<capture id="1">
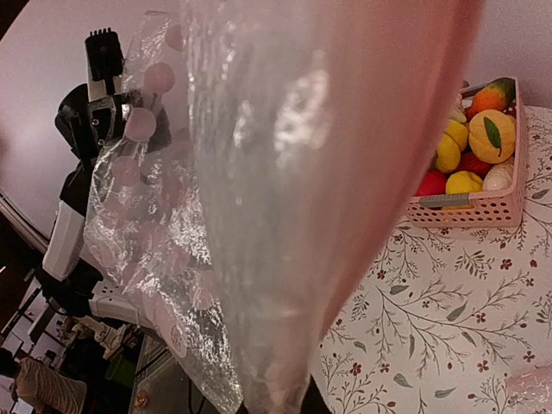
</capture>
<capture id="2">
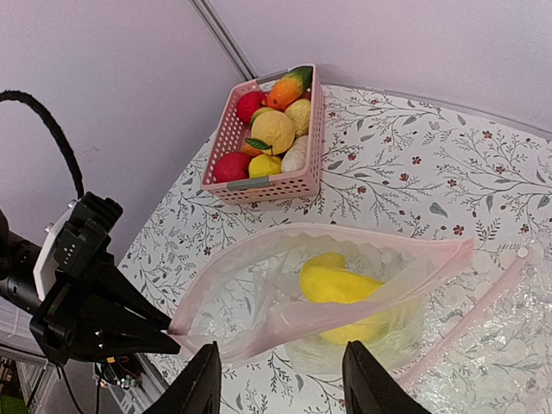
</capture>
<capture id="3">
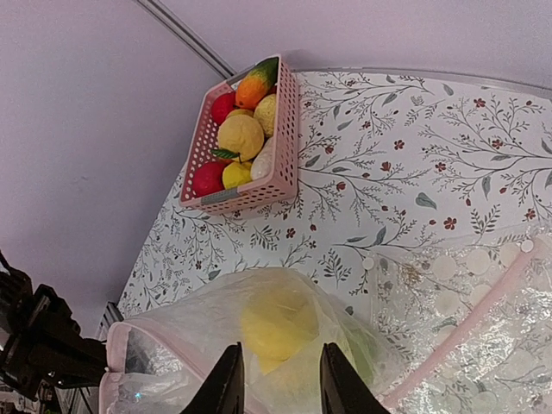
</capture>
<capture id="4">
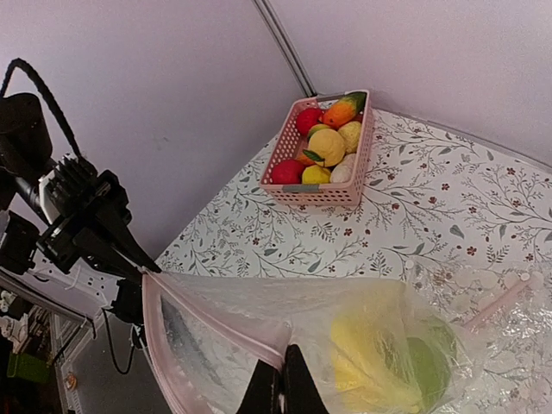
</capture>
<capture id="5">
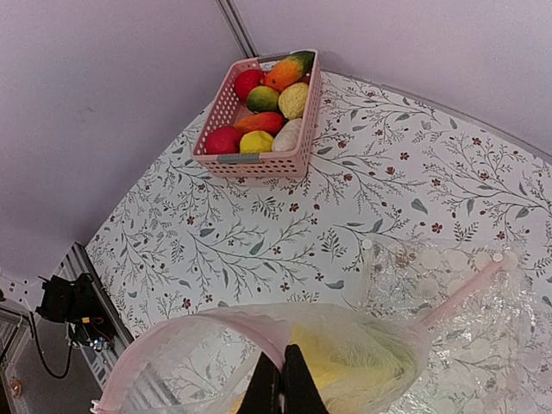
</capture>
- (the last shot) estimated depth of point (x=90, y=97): 539mm.
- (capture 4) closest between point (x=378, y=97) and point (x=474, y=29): Point (x=474, y=29).
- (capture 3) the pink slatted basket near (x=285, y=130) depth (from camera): 476mm.
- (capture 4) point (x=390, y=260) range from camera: 482mm.
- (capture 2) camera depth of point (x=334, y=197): 491mm.
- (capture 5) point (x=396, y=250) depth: 405mm.
